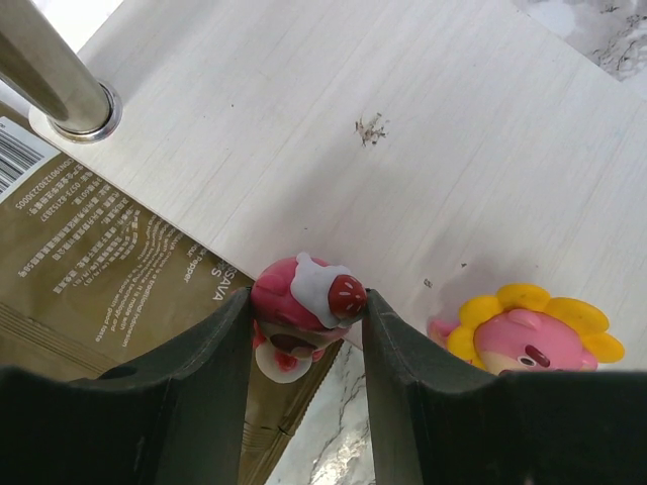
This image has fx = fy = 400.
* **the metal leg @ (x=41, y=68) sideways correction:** left: 8.9 cm
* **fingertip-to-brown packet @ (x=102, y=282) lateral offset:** left: 10.9 cm
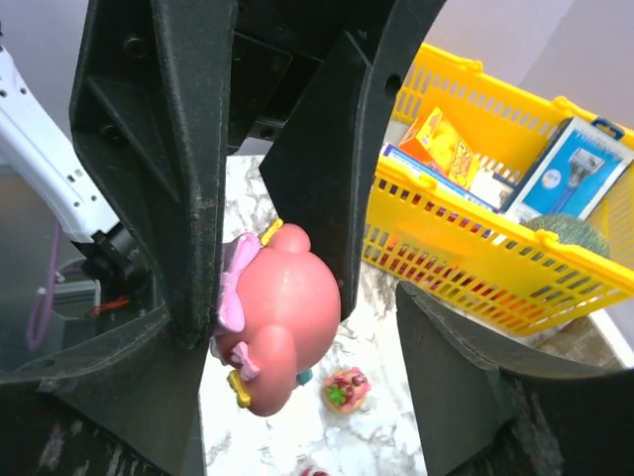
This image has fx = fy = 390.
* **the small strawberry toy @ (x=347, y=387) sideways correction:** right: 4.2 cm
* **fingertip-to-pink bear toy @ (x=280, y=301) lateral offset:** left: 0.4 cm
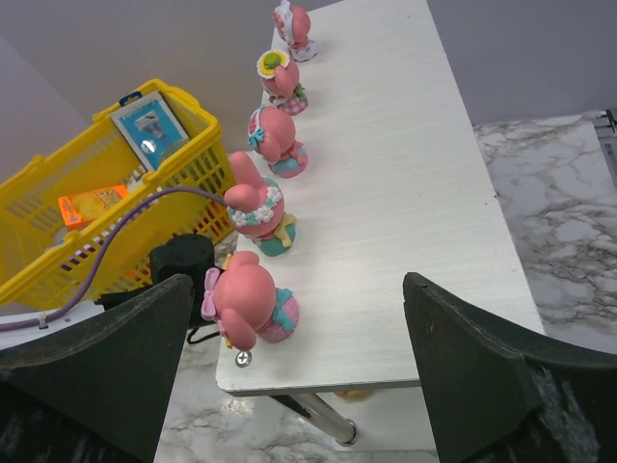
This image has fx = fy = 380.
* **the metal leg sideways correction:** right: 0.5 cm
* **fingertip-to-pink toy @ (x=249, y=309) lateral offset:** left: 2.8 cm
